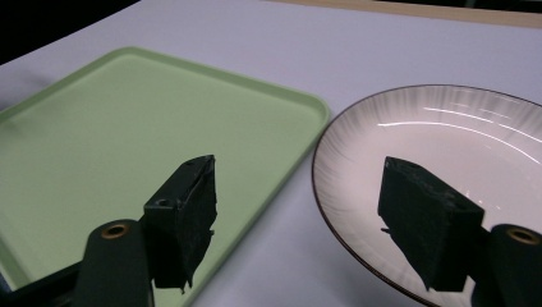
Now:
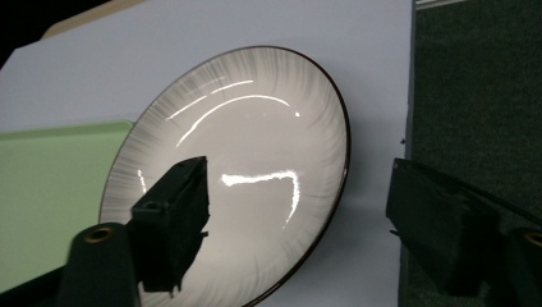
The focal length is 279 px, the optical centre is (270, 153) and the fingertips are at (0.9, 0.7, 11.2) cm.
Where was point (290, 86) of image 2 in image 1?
[535, 141]
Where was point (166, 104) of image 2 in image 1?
[382, 101]
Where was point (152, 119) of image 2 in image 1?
[365, 108]
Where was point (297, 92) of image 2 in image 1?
out of view
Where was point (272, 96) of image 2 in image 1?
[506, 142]
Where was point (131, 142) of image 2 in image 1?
[343, 120]
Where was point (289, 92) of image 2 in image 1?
[532, 147]
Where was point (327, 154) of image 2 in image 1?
out of view
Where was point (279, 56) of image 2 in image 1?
[536, 113]
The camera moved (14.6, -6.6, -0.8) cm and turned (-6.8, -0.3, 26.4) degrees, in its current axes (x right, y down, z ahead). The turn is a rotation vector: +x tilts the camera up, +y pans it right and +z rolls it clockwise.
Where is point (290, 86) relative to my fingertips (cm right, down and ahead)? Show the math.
In image 1: (535, 141)
Lens distortion: small
With the camera's turn undone = (535, 141) rotated by (6.8, 0.3, -26.4) degrees = (506, -14)
Shift in x = 506 - 290 = 216 px
Pixels from centre = 506 - 270 = 236 px
Depth = (focal length × move right - pixels from centre × move ahead) / shift = (279 × 14.6 - 236 × (-0.8)) / 216 = (4073.4 - (-188.8)) / 216 = 4262.2 / 216 = 19.7 cm
Right of the camera = (x - centre x) × depth / focal length = (290 - 270) × 19.7 / 279 = 1.4 cm
Down from the camera = (y - centre y) × depth / focal length = (86 - 153) × 19.7 / 279 = -4.7 cm
From the fingertips = (right, down, depth) - fingertips = (1.4, -4.7, 19.7) - (0.9, 0.7, 11.2) = (0.5, -5.4, 8.5) cm
Would the fingertips close on that exact spot? no
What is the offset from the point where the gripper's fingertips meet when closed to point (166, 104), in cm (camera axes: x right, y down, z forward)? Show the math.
In image 1: (382, 101)
Lens distortion: small
With the camera's turn undone = (382, 101) rotated by (6.8, 0.3, -26.4) degrees = (344, 19)
Shift in x = 344 - 166 = 178 px
Pixels from centre = 344 - 270 = 74 px
Depth = (focal length × move right - pixels from centre × move ahead) / shift = (279 × 14.6 - 74 × (-0.8)) / 178 = (4073.4 - (-59.2)) / 178 = 4132.6 / 178 = 23.2 cm
Right of the camera = (x - centre x) × depth / focal length = (166 - 270) × 23.2 / 279 = -8.6 cm
Down from the camera = (y - centre y) × depth / focal length = (104 - 153) × 23.2 / 279 = -4.1 cm
From the fingertips = (right, down, depth) - fingertips = (-8.6, -4.1, 23.2) - (0.9, 0.7, 11.2) = (-9.5, -4.8, 12.0) cm
Would the fingertips close on that exact spot? no
